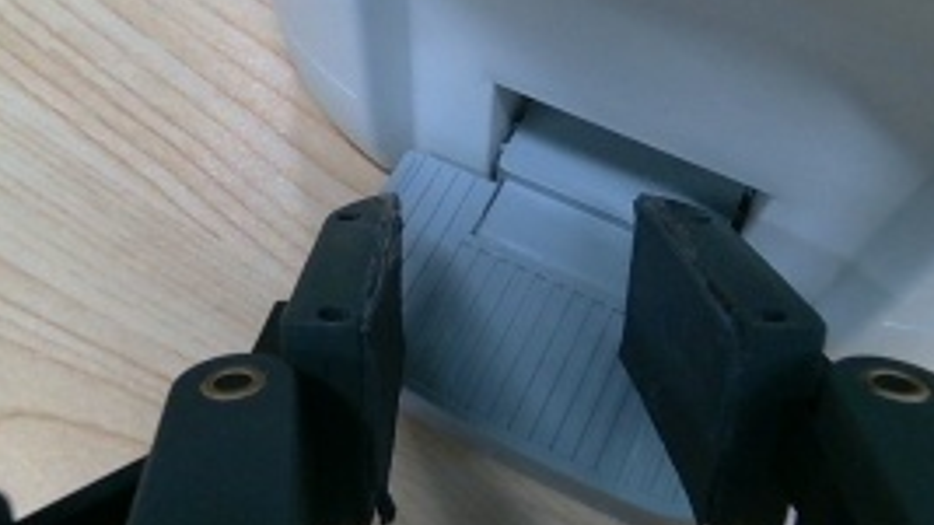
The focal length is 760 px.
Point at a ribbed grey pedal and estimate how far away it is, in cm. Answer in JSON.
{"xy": [512, 327], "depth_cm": 9.8}
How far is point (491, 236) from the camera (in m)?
0.104
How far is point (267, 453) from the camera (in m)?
0.060
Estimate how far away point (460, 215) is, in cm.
10.7
